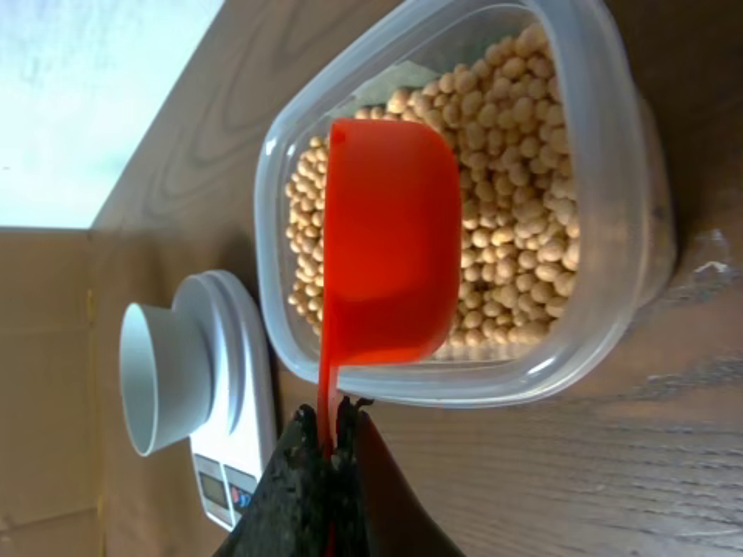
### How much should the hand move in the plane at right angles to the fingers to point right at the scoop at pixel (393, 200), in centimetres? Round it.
Right 2 centimetres and up 4 centimetres

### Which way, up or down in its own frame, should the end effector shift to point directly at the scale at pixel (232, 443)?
Down

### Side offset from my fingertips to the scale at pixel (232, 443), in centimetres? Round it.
Left 7 centimetres

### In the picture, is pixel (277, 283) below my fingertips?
No

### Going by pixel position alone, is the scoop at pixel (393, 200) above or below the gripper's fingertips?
Above

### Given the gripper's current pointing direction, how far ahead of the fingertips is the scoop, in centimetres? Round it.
3 centimetres

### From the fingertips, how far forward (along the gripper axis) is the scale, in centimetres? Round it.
23 centimetres

